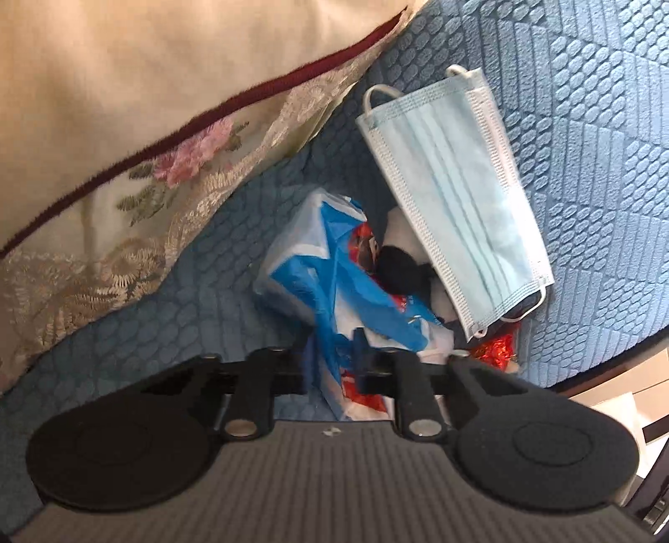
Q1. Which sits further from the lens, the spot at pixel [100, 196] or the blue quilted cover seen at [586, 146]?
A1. blue quilted cover seen at [586, 146]

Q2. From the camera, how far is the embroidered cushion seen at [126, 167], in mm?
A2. 81

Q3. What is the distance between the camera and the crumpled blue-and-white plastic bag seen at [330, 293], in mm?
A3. 150

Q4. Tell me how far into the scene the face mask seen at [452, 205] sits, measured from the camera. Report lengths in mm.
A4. 208

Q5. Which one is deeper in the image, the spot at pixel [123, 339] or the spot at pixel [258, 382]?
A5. spot at pixel [123, 339]

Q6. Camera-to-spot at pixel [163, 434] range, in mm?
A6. 52

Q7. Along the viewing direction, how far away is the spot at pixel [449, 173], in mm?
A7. 204

